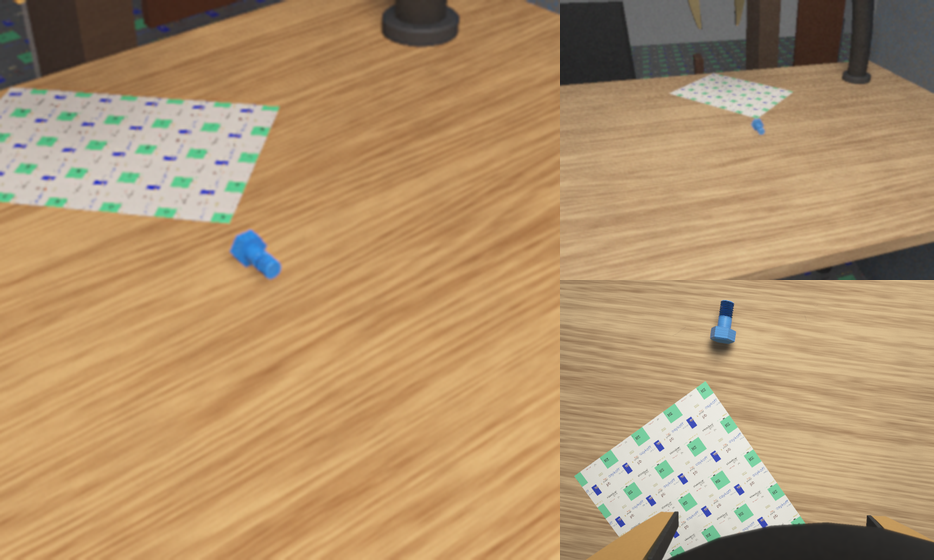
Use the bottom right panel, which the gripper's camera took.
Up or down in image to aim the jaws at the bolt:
up
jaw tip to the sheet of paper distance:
23.4cm
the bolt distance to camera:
29.4cm
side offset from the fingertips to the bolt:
3.8cm to the left
